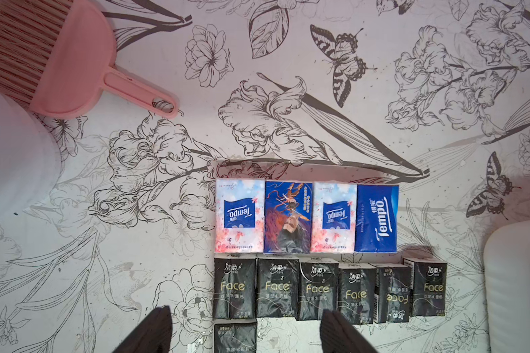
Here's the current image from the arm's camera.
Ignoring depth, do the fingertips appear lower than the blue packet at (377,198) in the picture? yes
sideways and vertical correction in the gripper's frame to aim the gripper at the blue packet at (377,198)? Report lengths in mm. right: 145, down: 31
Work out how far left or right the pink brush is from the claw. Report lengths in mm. left: 207
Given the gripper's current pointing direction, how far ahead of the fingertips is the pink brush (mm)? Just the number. 206
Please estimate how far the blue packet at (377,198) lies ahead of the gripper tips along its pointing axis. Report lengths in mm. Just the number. 162
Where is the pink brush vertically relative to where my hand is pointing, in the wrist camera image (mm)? up: 104
